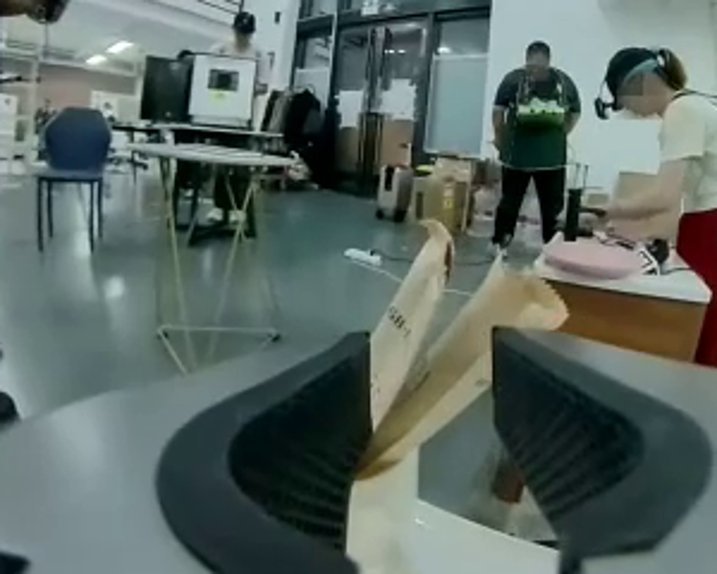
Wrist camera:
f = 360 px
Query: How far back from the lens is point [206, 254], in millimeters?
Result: approximately 2180 mm
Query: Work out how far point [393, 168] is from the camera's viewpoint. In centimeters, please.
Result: approximately 332.5 cm
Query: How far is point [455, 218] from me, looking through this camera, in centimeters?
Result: approximately 315.4 cm
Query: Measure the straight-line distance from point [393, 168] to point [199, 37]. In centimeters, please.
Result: approximately 417.4 cm
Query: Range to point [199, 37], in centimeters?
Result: approximately 463.7 cm
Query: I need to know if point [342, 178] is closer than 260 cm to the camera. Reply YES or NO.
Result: NO
